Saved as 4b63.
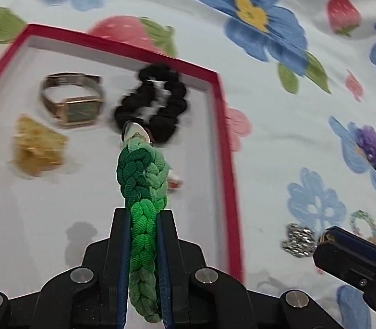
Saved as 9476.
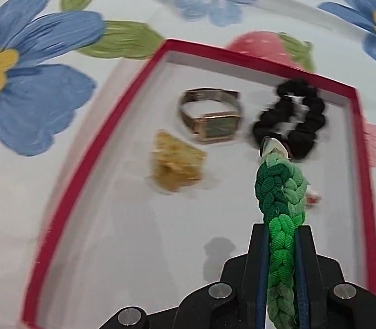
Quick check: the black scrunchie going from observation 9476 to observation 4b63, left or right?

left

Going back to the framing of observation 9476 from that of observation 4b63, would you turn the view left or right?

left

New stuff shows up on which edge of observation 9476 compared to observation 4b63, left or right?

left

